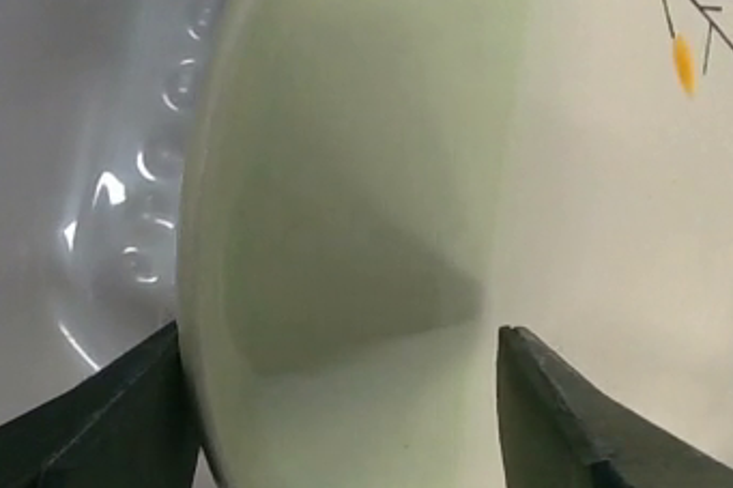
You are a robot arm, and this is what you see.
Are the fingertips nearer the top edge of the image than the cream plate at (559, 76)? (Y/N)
N.
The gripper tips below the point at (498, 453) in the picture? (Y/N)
N.
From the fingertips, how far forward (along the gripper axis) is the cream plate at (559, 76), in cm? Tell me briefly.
3.7 centimetres from the fingertips.
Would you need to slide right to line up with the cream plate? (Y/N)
Y
